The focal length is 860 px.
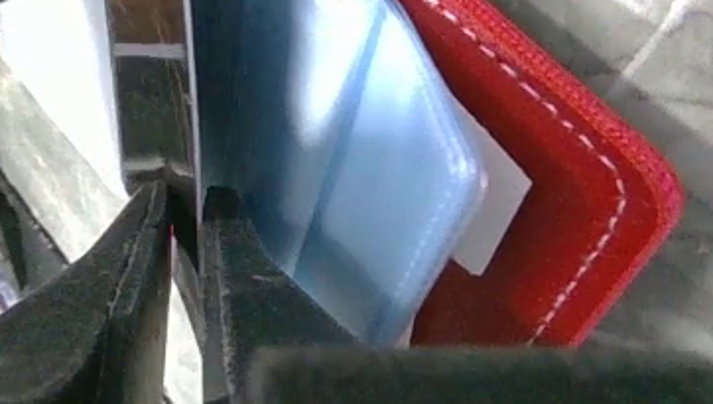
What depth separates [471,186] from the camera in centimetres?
9.4

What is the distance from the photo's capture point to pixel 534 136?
0.318 ft

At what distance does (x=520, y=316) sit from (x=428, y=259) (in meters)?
0.016

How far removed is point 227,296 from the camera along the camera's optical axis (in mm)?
94

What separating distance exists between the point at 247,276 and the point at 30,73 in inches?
4.22

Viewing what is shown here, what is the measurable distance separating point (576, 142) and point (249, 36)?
0.049 meters

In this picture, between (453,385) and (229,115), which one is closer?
(453,385)

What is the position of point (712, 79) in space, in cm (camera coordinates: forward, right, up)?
(8.4, 3.2, 1.2)

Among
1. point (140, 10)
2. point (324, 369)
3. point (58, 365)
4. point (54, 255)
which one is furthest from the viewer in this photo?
point (54, 255)

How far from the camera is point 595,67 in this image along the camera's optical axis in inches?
3.68

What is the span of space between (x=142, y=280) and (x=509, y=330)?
0.045m

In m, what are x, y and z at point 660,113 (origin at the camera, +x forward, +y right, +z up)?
(0.090, 0.030, 0.009)

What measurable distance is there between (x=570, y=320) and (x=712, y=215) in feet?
0.067

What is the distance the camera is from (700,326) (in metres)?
0.100

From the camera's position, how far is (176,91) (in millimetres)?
120

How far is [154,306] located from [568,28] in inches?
2.25

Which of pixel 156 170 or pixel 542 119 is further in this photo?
pixel 156 170

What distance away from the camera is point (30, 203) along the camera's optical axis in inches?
14.46

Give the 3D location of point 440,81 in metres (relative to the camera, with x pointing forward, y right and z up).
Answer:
(0.095, 0.009, 0.013)

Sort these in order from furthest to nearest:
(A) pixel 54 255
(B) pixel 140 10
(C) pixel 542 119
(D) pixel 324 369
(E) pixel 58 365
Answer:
(A) pixel 54 255 → (B) pixel 140 10 → (C) pixel 542 119 → (E) pixel 58 365 → (D) pixel 324 369

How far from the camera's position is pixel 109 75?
14.4cm

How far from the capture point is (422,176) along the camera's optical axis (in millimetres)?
98

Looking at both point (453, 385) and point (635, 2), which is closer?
point (453, 385)
